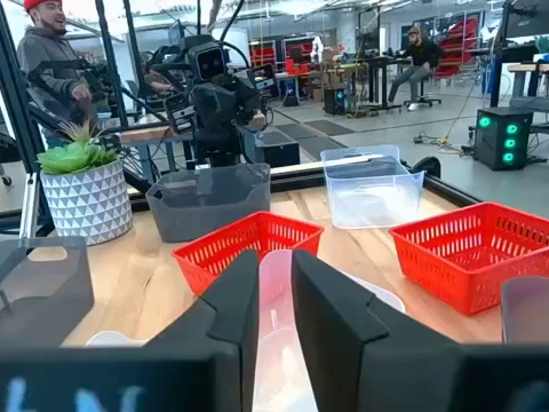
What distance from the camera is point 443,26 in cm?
481.0

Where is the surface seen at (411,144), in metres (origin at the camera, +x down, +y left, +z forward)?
(-0.664, -1.472, 4.186)

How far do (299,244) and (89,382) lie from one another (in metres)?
0.401

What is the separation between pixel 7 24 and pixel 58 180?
0.312m

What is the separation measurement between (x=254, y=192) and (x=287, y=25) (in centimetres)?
484.1

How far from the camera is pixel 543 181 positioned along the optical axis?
9.700 feet

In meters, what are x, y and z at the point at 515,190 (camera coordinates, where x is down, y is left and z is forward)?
(-0.112, -1.744, 2.852)

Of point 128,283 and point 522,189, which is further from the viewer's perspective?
point 522,189

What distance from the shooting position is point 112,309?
43.4 centimetres

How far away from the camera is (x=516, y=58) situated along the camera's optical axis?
11.450 feet

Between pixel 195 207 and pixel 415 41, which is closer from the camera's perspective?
pixel 195 207

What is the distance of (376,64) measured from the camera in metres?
5.018

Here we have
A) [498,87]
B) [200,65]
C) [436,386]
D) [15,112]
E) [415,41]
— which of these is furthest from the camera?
[415,41]

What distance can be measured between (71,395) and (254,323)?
4.9 centimetres

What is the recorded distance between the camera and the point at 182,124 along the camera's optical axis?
561 millimetres

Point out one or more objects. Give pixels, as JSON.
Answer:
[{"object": "person", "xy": [57, 57]}]

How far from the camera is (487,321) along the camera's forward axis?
1.221 feet

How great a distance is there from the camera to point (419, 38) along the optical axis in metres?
4.867
